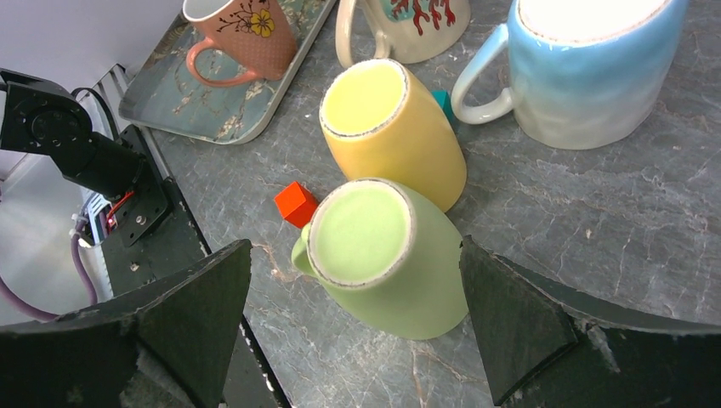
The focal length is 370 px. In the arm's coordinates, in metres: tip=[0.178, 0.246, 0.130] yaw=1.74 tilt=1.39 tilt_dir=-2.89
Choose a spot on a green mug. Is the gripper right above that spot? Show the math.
Green mug: at (377, 248)
Spot straight below the gripper: (372, 260)
Error right in the image: about 0.003 m
Error up in the image: about 0.005 m
Image right, in the arm's axes = (cos(yaw), sin(yaw)) = (cos(1.74), sin(1.74)) = (-0.168, 0.986)
Image up, in the arm's axes = (-sin(yaw), cos(yaw)) = (-0.986, -0.168)
Move = error right * image right + error up * image up = 0.003 * (-0.168, 0.986) + 0.005 * (-0.986, -0.168) = (-0.005, 0.002) m
Target = tip + move = (0.178, 0.246) + (-0.005, 0.002) = (0.173, 0.248) m
Distance to move = sqrt((-0.005)^2 + 0.002^2) = 0.005 m
Lined up (within 0.02 m)? 0.005 < 0.02, so yes
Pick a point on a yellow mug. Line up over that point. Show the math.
Yellow mug: at (391, 140)
Spot straight below the gripper: (372, 260)
Error right in the image: about 0.010 m
Error up in the image: about 0.068 m
Image right, in the arm's axes = (cos(yaw), sin(yaw)) = (cos(1.74), sin(1.74)) = (-0.168, 0.986)
Image up, in the arm's axes = (-sin(yaw), cos(yaw)) = (-0.986, -0.168)
Move = error right * image right + error up * image up = 0.010 * (-0.168, 0.986) + 0.068 * (-0.986, -0.168) = (-0.069, -0.002) m
Target = tip + move = (0.178, 0.246) + (-0.069, -0.002) = (0.109, 0.244) m
Distance to move = sqrt((-0.069)^2 + (-0.002)^2) = 0.069 m
Lined up before the move (within 0.02 m)? 0.069 >= 0.02, so no
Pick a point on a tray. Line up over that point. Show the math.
Tray: at (216, 115)
Spot straight below the gripper: (372, 260)
Error right in the image: about -0.234 m
Error up in the image: about 0.244 m
Image right, in the arm's axes = (cos(yaw), sin(yaw)) = (cos(1.74), sin(1.74)) = (-0.168, 0.986)
Image up, in the arm's axes = (-sin(yaw), cos(yaw)) = (-0.986, -0.168)
Move = error right * image right + error up * image up = -0.234 * (-0.168, 0.986) + 0.244 * (-0.986, -0.168) = (-0.201, -0.272) m
Target = tip + move = (0.178, 0.246) + (-0.201, -0.272) = (-0.023, -0.026) m
Distance to move = sqrt((-0.201)^2 + (-0.272)^2) = 0.338 m
Lined up before the move (within 0.02 m)? 0.338 >= 0.02, so no
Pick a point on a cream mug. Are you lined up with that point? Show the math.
Cream mug: at (417, 25)
Spot straight below the gripper: (372, 260)
Error right in the image: about 0.022 m
Error up in the image: about 0.222 m
Image right, in the arm's axes = (cos(yaw), sin(yaw)) = (cos(1.74), sin(1.74)) = (-0.168, 0.986)
Image up, in the arm's axes = (-sin(yaw), cos(yaw)) = (-0.986, -0.168)
Move = error right * image right + error up * image up = 0.022 * (-0.168, 0.986) + 0.222 * (-0.986, -0.168) = (-0.223, -0.016) m
Target = tip + move = (0.178, 0.246) + (-0.223, -0.016) = (-0.045, 0.230) m
Distance to move = sqrt((-0.223)^2 + (-0.016)^2) = 0.224 m
Lined up (within 0.02 m)? 0.224 >= 0.02, so no
